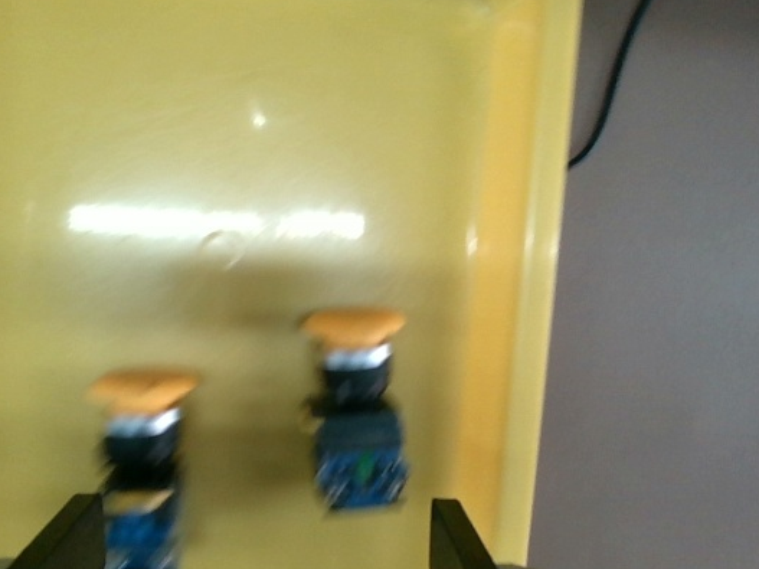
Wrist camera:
Distance from the end of the fingers to the yellow-orange-capped button at <352, 327>, please. In centimeters, please. Answer: 7.9 cm
